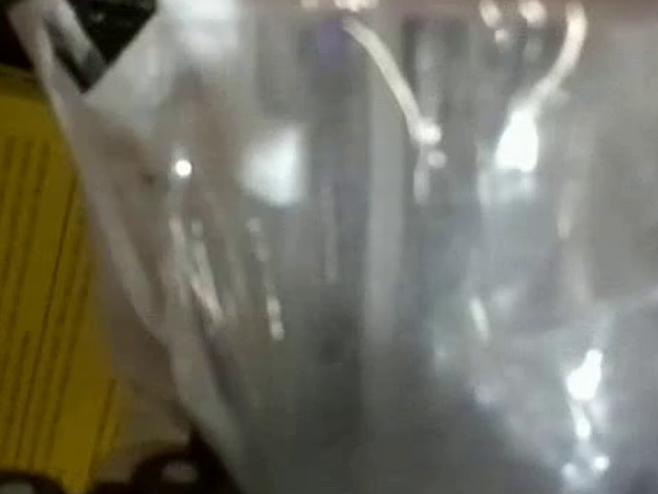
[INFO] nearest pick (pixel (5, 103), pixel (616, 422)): pixel (616, 422)
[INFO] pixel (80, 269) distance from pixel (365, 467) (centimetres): 17.8
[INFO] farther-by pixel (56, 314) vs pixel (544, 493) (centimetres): 16.1
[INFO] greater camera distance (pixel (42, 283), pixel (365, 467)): pixel (42, 283)
